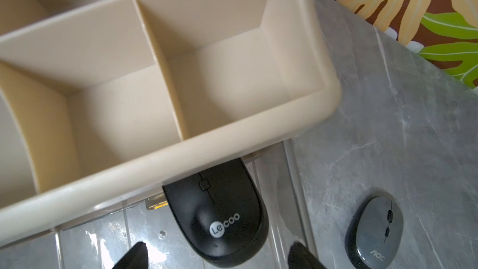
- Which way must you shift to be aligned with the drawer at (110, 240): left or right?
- Left
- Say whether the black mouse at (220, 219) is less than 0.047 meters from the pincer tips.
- Yes
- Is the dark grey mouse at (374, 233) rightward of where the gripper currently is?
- Yes
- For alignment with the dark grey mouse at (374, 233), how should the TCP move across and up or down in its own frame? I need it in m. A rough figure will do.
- Right: 0.22 meters, down: 0.14 meters
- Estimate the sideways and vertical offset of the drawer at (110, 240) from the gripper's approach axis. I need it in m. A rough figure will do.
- Left: 0.17 meters, down: 0.18 meters
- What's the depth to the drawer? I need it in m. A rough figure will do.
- 0.31 meters
